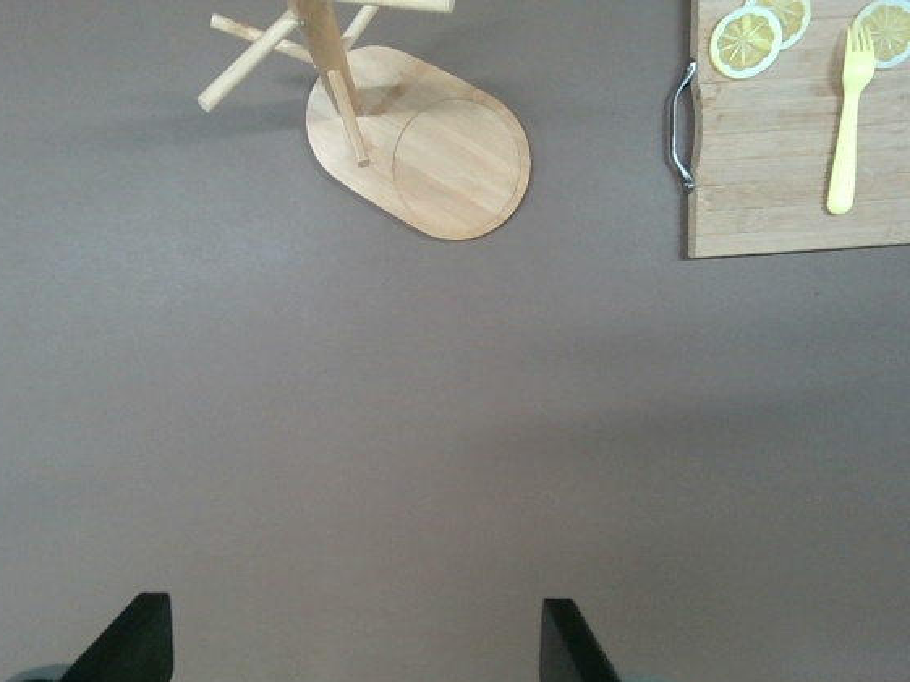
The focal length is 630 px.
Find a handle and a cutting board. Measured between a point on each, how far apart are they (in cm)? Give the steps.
Handle: at (842, 174), depth ≈ 57.0 cm
Cutting board: at (768, 125), depth ≈ 56.9 cm
Difference across the image ≈ 8.2 cm
Depth difference = 57.0 - 56.9 = 0.1 cm
Total distance = sqrt(difference across the image^2 + depth difference^2) = sqrt(8.2^2 + 0.1^2) = 8.2 cm
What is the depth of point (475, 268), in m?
0.610
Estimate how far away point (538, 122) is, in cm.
58.8
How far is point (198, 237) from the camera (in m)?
0.608
